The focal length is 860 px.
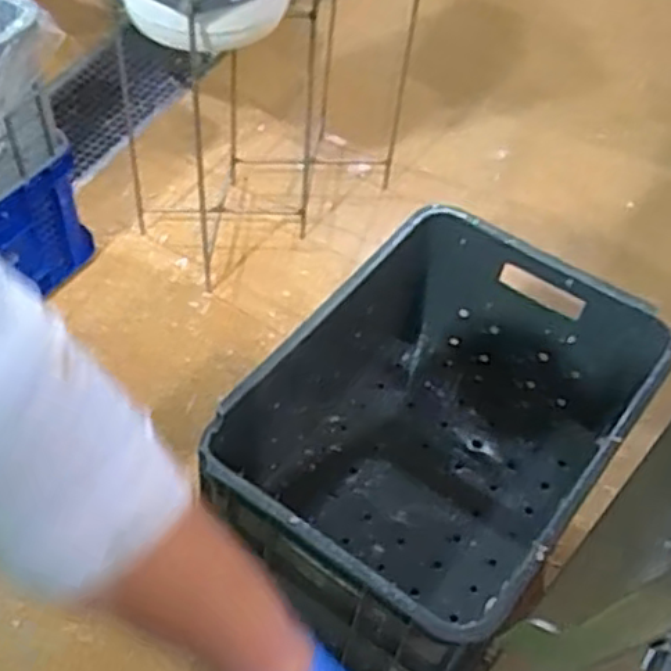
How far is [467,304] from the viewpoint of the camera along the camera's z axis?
1.241 m

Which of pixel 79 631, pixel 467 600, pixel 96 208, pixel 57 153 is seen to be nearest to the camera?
pixel 467 600

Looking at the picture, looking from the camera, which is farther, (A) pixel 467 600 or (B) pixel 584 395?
(B) pixel 584 395

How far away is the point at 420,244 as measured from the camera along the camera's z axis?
47.89 inches

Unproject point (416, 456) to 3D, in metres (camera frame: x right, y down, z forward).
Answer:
(0.111, 0.171, 1.212)

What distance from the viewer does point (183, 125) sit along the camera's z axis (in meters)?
2.063

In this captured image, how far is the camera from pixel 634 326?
3.672ft

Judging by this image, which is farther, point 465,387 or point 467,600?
point 465,387

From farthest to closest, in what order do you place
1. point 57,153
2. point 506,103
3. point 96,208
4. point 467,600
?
point 506,103, point 96,208, point 57,153, point 467,600

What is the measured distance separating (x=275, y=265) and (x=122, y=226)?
331 millimetres

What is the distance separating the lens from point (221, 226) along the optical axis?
1.775 m

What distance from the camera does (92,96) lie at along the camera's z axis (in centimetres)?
194.4

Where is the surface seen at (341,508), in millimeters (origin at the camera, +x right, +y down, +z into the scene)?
(7, 226, 1116)

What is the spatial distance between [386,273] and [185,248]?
0.699 metres

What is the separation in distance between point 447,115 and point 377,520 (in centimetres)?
133.7

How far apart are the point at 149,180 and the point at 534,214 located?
863 mm

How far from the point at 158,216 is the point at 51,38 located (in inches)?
17.58

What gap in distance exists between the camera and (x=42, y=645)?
120.8 cm

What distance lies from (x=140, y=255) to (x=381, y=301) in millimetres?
711

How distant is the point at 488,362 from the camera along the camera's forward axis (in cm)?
128.7

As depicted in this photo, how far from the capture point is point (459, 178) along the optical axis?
1.985m

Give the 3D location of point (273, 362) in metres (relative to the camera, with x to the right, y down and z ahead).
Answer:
(-0.071, 0.031, 0.969)

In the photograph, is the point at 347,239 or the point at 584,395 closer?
the point at 584,395
